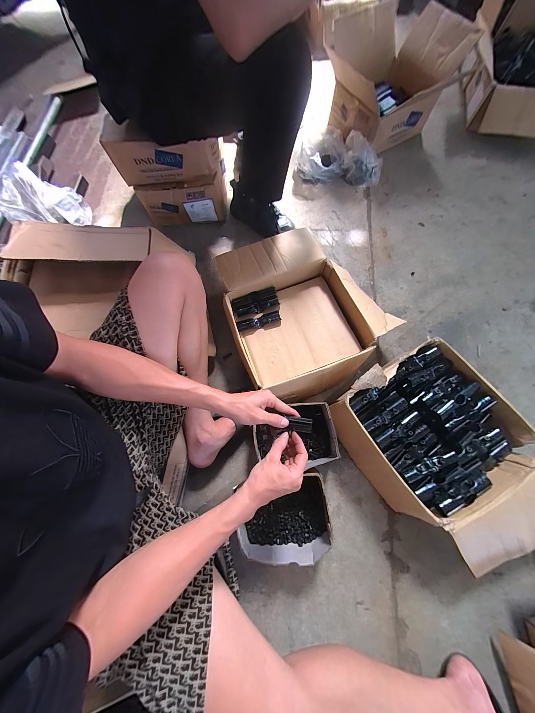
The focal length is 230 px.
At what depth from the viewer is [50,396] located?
0.257m

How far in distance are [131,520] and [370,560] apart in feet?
1.801

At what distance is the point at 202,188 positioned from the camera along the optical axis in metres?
0.750

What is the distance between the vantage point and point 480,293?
74.5 centimetres

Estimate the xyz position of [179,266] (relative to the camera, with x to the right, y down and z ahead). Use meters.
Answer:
(-0.158, -0.161, 0.404)

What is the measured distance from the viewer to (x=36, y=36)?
1.268m

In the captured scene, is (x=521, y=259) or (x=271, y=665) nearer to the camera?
(x=271, y=665)

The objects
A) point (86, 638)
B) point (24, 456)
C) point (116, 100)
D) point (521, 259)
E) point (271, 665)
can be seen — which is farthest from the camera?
point (521, 259)

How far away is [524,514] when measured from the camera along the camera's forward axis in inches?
17.80

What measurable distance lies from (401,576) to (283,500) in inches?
12.42

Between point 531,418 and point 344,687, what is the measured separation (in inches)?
29.78

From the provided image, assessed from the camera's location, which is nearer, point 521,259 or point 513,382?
point 513,382

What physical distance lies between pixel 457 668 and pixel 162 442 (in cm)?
73.5

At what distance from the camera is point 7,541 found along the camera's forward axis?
0.740 feet

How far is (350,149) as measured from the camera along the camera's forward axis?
2.861 ft

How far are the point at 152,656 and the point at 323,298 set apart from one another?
2.520 ft

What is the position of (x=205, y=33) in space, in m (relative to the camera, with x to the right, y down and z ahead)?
(-0.116, -0.603, 0.422)

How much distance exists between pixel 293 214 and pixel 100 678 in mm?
1185

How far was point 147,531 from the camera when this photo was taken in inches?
14.81

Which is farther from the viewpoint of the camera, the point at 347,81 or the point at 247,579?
the point at 347,81

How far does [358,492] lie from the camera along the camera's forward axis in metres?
0.589

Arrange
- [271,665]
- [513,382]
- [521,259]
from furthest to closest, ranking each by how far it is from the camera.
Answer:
[521,259]
[513,382]
[271,665]

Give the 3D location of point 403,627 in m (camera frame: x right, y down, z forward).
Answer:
(0.301, 0.600, 0.500)
